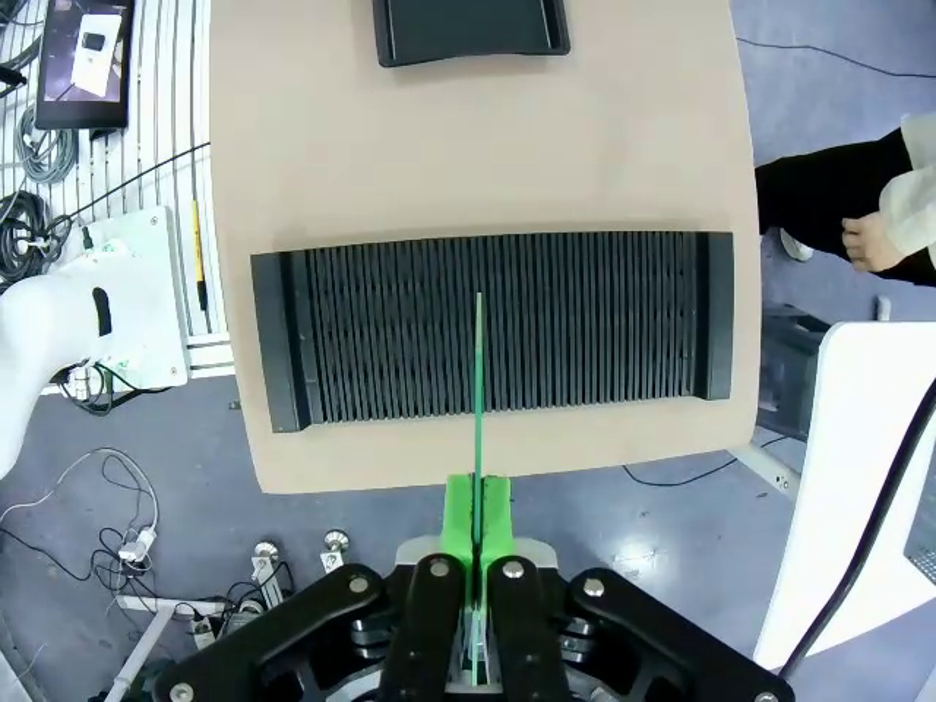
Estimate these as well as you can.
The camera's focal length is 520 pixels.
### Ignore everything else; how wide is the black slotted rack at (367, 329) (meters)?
0.175 m

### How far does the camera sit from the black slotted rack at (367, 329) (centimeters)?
50.9 cm

